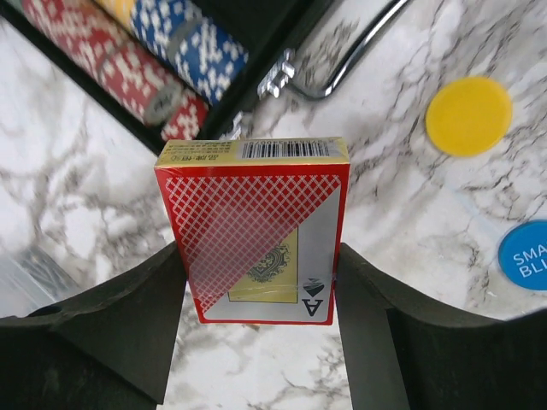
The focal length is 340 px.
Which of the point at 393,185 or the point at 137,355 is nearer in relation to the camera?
the point at 137,355

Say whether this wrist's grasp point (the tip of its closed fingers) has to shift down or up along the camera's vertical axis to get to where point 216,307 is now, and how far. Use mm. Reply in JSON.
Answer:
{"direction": "down", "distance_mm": 27}

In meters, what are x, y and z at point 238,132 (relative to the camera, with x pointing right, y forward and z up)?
(-0.025, 0.224, 0.051)

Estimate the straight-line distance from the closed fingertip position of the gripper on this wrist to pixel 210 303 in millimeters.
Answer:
34

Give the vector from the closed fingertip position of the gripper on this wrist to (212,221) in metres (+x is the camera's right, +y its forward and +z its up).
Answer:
(-0.017, -0.025, 0.014)

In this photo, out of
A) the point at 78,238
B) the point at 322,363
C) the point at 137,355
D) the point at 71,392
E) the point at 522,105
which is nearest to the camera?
the point at 71,392

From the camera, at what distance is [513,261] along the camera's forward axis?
230 mm

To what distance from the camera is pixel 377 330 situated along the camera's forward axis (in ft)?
0.280

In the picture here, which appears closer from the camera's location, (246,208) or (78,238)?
(246,208)

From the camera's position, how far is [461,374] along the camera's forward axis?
5.3 centimetres

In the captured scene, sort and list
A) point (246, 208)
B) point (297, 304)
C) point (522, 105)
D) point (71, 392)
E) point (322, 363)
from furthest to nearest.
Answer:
point (322, 363) > point (522, 105) > point (297, 304) > point (246, 208) > point (71, 392)

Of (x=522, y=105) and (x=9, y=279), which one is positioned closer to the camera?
(x=522, y=105)

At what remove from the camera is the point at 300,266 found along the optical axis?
137mm

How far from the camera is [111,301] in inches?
3.26

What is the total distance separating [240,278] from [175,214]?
0.040 meters

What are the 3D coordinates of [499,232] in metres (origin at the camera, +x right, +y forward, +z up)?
(0.156, 0.231, -0.017)

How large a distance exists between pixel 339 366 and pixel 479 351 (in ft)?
0.890

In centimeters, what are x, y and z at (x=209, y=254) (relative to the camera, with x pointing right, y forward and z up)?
(-2.6, 13.4, -1.8)

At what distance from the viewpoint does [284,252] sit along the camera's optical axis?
133 millimetres

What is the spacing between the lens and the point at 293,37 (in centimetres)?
19.9

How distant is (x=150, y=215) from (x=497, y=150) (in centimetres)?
27.1

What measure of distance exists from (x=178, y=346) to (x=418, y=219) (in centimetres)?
25.1

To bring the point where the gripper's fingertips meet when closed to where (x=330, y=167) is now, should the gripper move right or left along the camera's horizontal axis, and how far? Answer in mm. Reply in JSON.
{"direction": "right", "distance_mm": 24}

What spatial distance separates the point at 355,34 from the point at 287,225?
0.162 meters

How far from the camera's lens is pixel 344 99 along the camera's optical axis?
0.763 feet

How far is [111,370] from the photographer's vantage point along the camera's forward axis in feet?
0.252

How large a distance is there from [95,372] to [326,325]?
0.112 metres
